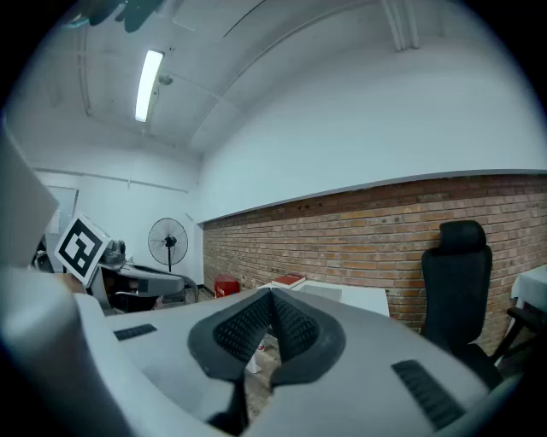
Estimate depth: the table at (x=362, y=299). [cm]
56.1 centimeters

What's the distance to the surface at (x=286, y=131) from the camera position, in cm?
107.5 centimeters

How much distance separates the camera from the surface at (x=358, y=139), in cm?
67.4 centimeters

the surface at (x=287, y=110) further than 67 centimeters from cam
yes

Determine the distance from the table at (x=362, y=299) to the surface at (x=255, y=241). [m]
1.097 meters

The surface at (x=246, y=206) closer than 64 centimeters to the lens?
no

